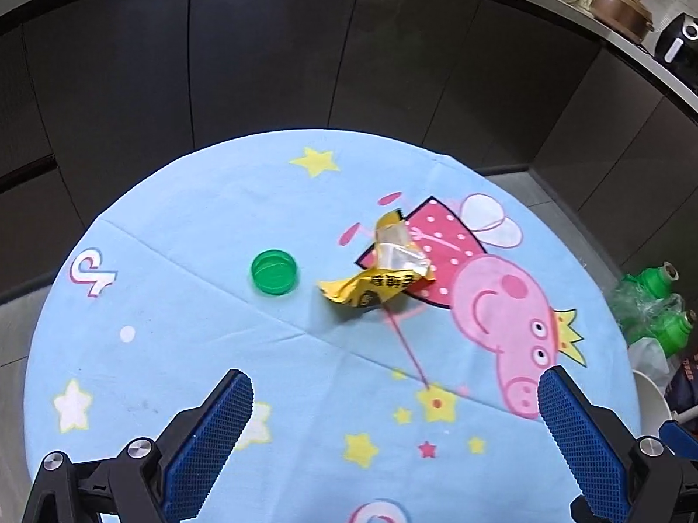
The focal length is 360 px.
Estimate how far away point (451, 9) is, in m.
0.692
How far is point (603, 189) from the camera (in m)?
1.261
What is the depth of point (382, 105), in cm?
87.5
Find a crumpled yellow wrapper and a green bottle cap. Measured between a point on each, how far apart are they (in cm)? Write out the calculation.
Crumpled yellow wrapper: at (375, 275), depth ≈ 25.9 cm
Green bottle cap: at (273, 272), depth ≈ 27.0 cm
Difference in the image plane ≈ 8.1 cm
Depth difference = 27.0 − 25.9 = 1.1 cm
Total distance = √(difference in the image plane² + depth difference²) = √(8.1² + 1.1²) = 8.2 cm
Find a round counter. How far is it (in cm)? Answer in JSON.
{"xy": [133, 351], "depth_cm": 20.3}
